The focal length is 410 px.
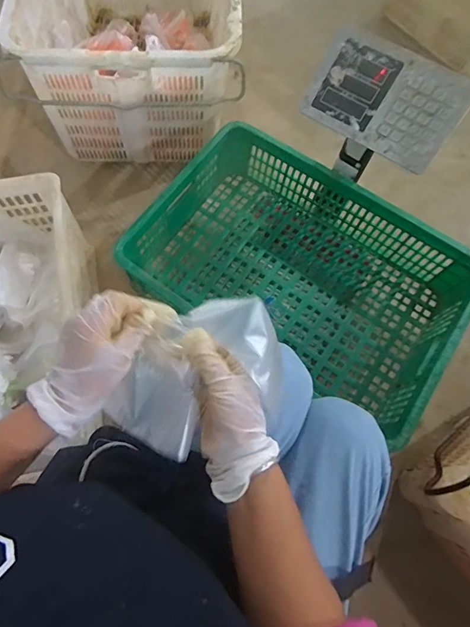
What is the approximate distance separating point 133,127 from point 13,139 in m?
0.398

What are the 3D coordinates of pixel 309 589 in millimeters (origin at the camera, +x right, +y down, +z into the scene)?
(53, 199, 316)

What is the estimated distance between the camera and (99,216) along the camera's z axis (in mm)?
1016

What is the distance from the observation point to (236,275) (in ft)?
2.943

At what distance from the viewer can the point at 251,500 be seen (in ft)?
1.115

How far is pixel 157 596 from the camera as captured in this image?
0.269 meters

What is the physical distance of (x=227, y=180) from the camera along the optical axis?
966mm

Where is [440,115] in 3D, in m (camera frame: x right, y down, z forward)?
(0.322, -0.315, 0.653)

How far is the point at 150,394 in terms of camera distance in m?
0.376

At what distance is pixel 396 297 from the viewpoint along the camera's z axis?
0.907 m

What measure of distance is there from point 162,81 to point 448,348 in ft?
2.454

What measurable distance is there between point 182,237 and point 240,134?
0.259 meters

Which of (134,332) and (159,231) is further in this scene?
(159,231)

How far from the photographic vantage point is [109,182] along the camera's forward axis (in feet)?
3.484

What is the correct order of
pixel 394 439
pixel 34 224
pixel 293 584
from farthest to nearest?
pixel 34 224
pixel 394 439
pixel 293 584

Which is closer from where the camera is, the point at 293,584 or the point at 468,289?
the point at 293,584

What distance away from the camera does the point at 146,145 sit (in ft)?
3.324

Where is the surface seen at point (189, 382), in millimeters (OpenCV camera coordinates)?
(-40, 57, 353)

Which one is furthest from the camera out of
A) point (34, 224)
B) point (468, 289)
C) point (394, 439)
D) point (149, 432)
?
point (34, 224)

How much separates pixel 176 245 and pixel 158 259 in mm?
53

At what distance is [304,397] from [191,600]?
9.95 inches

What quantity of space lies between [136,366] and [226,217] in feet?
2.077

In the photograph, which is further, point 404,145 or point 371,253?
point 371,253
